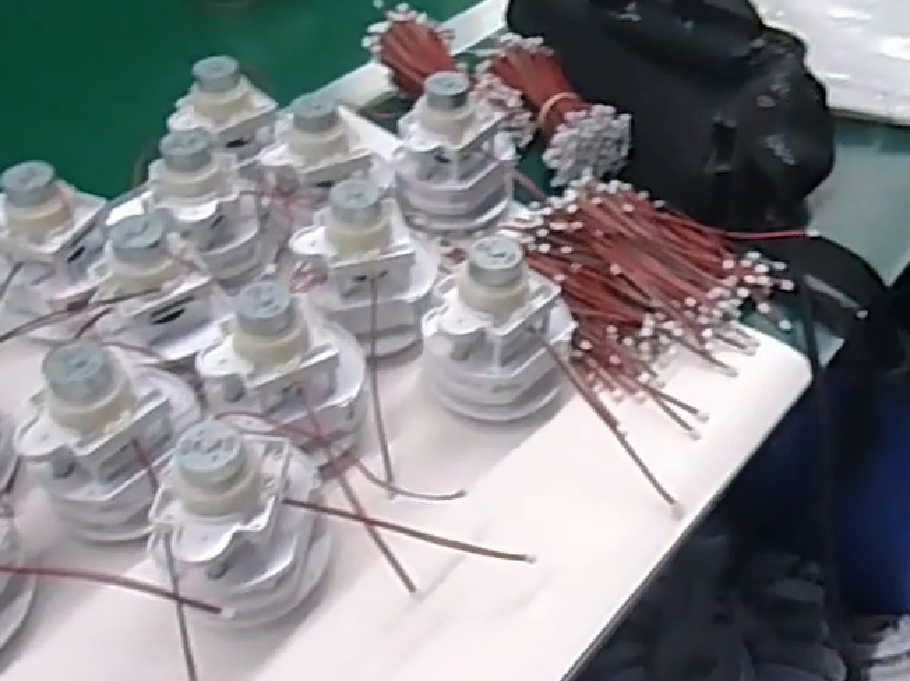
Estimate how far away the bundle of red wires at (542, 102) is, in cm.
58.4
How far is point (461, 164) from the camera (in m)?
0.490
